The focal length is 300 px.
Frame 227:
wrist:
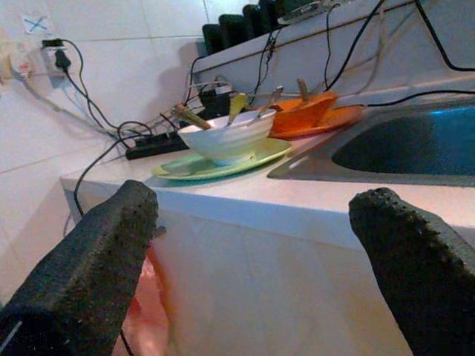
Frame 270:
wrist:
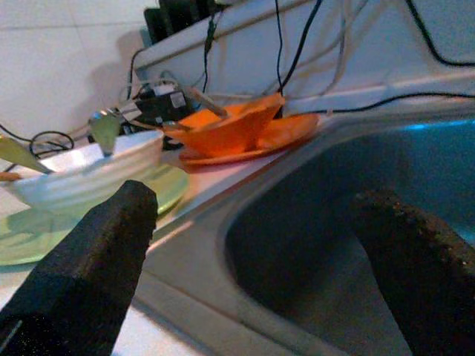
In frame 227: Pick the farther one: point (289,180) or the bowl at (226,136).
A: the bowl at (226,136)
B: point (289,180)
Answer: A: the bowl at (226,136)
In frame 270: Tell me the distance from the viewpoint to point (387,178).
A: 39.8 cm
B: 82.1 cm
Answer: A: 39.8 cm
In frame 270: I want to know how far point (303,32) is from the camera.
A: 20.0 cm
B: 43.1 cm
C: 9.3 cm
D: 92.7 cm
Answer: B: 43.1 cm
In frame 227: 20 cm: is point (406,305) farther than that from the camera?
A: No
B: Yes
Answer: A: No
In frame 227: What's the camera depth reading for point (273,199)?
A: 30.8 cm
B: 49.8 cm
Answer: A: 30.8 cm
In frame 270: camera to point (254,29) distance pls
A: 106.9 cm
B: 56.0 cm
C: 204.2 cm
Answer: B: 56.0 cm
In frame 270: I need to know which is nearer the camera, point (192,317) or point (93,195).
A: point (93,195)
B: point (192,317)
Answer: B: point (192,317)
